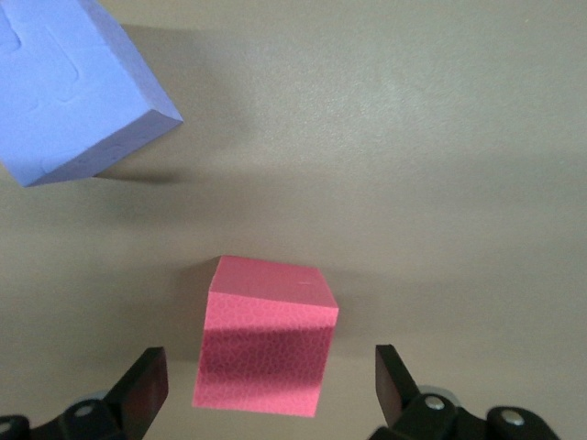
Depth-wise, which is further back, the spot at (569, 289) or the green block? No green block in view
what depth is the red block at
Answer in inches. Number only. 6.5
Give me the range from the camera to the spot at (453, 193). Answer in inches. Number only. 8.7
